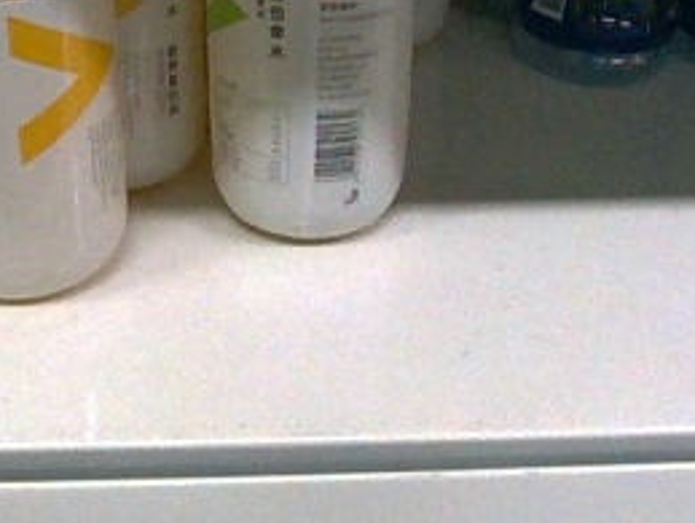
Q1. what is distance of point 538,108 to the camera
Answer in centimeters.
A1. 44.7 cm

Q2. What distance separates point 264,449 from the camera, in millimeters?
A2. 291 mm

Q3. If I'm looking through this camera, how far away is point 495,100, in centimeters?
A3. 45.3 cm

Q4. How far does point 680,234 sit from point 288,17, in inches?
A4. 6.2 in

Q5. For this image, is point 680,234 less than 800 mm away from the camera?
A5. yes

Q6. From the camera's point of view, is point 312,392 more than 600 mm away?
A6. no

